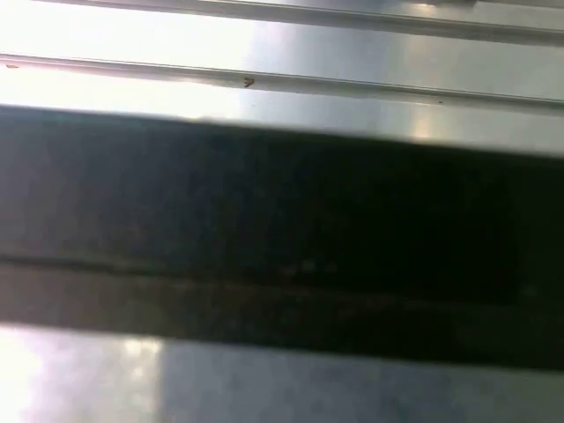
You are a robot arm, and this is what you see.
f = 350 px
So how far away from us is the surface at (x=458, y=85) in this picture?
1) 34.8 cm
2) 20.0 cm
2
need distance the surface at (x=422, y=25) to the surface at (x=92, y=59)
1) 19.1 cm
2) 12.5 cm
1
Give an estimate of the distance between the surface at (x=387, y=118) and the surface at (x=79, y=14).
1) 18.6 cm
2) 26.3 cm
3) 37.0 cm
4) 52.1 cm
1
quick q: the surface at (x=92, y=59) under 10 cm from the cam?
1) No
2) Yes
1
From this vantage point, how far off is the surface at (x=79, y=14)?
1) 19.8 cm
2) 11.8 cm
1
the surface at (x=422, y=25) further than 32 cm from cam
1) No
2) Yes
1
